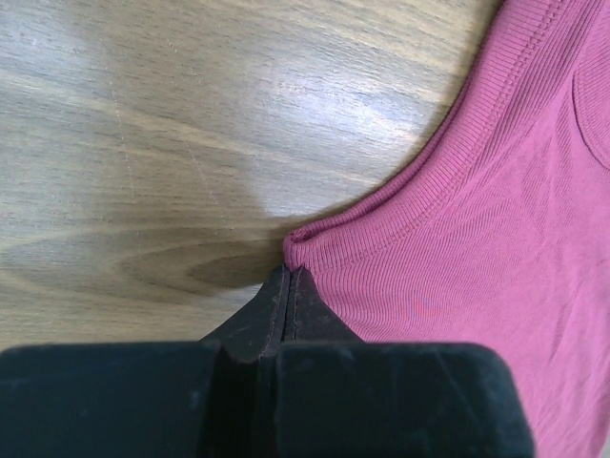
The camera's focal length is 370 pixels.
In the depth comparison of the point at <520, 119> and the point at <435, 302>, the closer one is the point at <520, 119>.
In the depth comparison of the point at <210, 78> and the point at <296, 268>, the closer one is the point at <210, 78>.
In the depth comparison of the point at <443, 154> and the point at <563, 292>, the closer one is the point at <443, 154>.
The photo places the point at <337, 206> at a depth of 15 centimetres.
